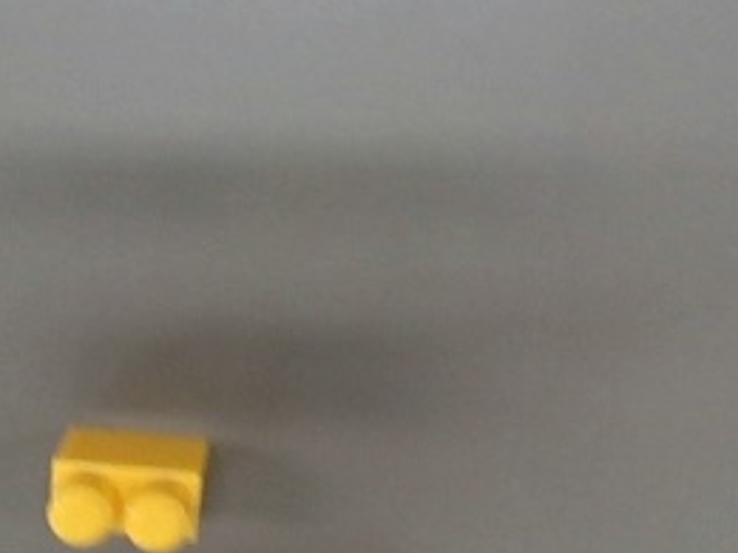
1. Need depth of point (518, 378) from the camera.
50.9 centimetres
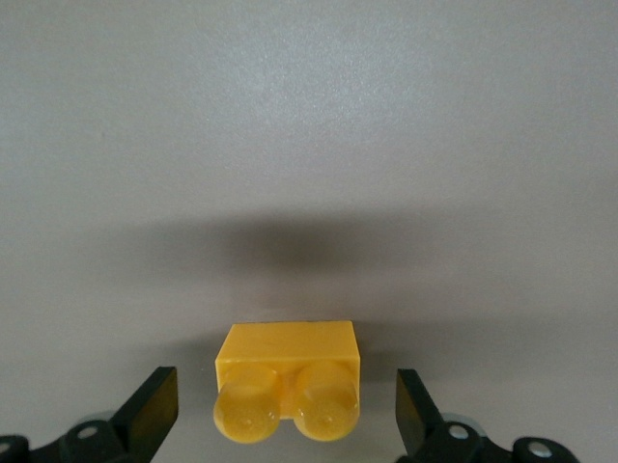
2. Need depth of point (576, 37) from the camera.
16.9 centimetres
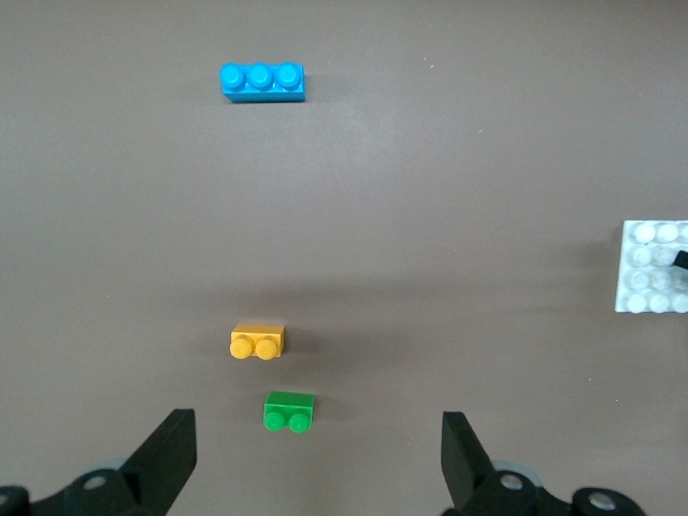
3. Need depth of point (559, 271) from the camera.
56.8 centimetres
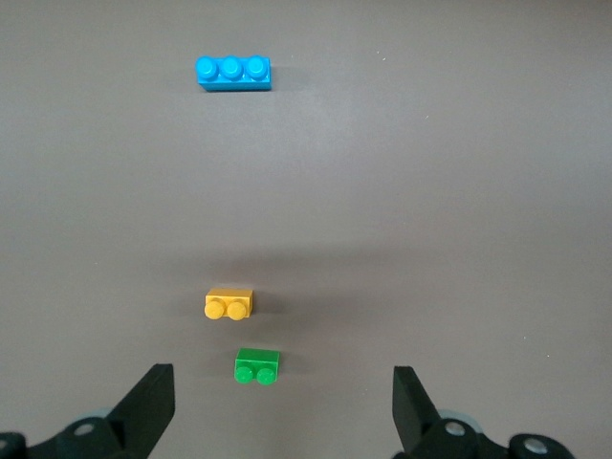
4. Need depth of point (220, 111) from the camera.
52.5 centimetres
